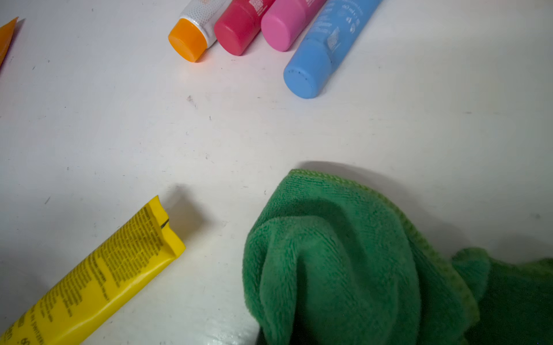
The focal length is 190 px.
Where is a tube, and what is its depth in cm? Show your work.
Location: (145, 246)
Opposite edges: (75, 267), (115, 311)
Size in pixels = sqrt((115 - 75)^2 + (311 - 267)^2) = 59 px
True size: about 3.3 cm
Distance = focal length * true size / size in pixels = 190 * 3.3 / 59 = 10.6 cm
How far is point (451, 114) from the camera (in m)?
0.122
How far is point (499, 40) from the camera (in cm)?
12.7
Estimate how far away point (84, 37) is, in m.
0.231
